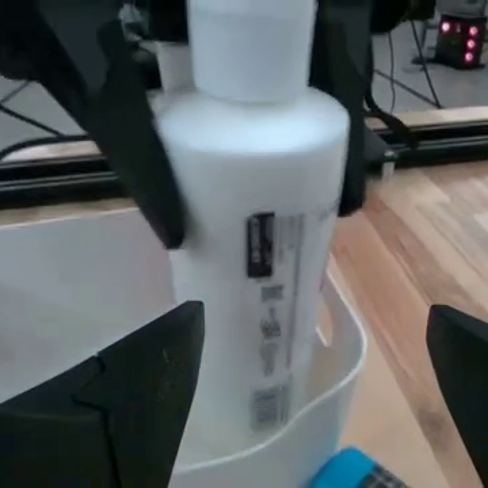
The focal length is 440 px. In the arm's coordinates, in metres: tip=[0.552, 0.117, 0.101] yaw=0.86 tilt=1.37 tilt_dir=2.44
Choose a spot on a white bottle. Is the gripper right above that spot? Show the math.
White bottle: at (250, 231)
Going straight down, the gripper lands: below the image
Gap right in the image ≈ -0.015 m
Gap up in the image ≈ 0.008 m
Image right, in the arm's axes = (cos(yaw), sin(yaw)) = (cos(0.86), sin(0.86)) = (0.652, 0.758)
Image up, in the arm's axes = (-sin(yaw), cos(yaw)) = (-0.758, 0.652)
Move = gap right * image right + gap up * image up = -0.015 * (0.652, 0.758) + 0.008 * (-0.758, 0.652) = (-0.016, -0.006) m
Goal = tip + move = (0.552, 0.117) + (-0.016, -0.006) = (0.536, 0.111) m
Distance to move = sqrt((-0.016)^2 + (-0.006)^2) = 0.017 m
Lined up (within 0.02 m)? 0.017 < 0.02, so yes
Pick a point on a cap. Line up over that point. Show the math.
Cap: at (250, 42)
Going straight down, the gripper lands: below the image
Gap right in the image ≈ -0.013 m
Gap up in the image ≈ 0.018 m
Image right, in the arm's axes = (cos(yaw), sin(yaw)) = (cos(0.86), sin(0.86)) = (0.652, 0.758)
Image up, in the arm's axes = (-sin(yaw), cos(yaw)) = (-0.758, 0.652)
Move = gap right * image right + gap up * image up = -0.013 * (0.652, 0.758) + 0.018 * (-0.758, 0.652) = (-0.022, 0.002) m
Goal = tip + move = (0.552, 0.117) + (-0.022, 0.002) = (0.530, 0.119) m
Distance to move = sqrt((-0.022)^2 + 0.002^2) = 0.022 m
Lined up before the move (within 0.02 m)? 0.022 >= 0.02, so no
